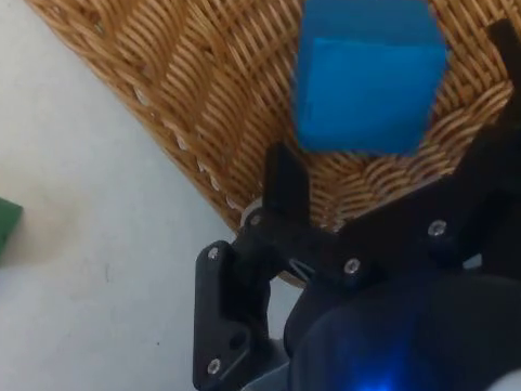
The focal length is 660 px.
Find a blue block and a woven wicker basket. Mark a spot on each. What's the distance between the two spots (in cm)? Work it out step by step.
Blue block: at (374, 52), depth ≈ 24.0 cm
Woven wicker basket: at (179, 7), depth ≈ 28.6 cm
Difference in the image plane ≈ 8.4 cm
Depth difference = 28.6 − 24.0 = 4.6 cm
Straight-line distance = √(difference in the image plane² + depth difference²) = √(8.4² + 4.6²) = 9.6 cm
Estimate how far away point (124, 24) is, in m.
0.259
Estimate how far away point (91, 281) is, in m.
0.389
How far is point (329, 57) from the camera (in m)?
0.242
